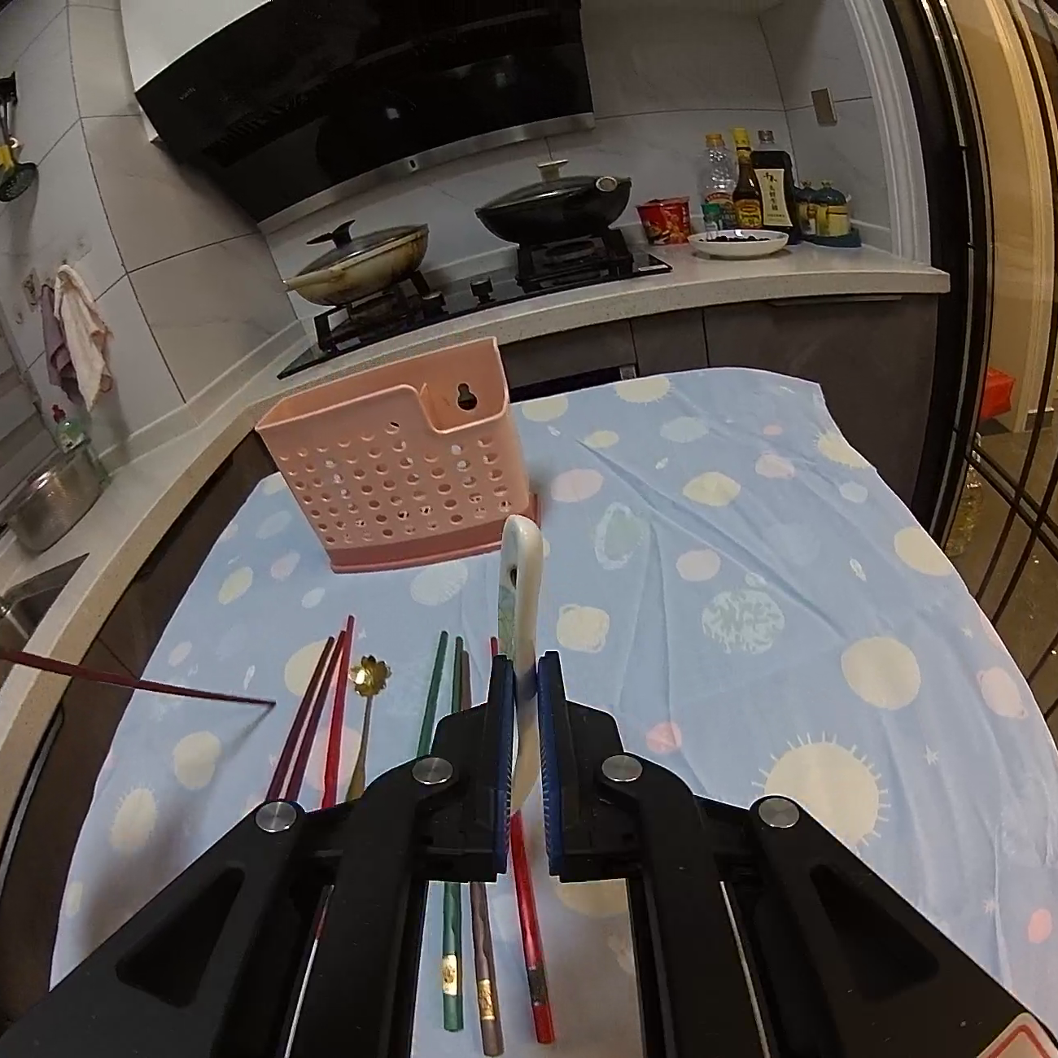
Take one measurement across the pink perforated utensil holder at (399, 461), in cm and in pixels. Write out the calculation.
True size ≈ 15.8 cm
Opposite edges: (372, 370), (425, 563)
Size in the image = sqrt((425 - 372)^2 + (563 - 370)^2) = 200 px
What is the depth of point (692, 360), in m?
0.75
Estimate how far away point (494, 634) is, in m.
0.32
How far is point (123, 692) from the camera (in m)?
0.46
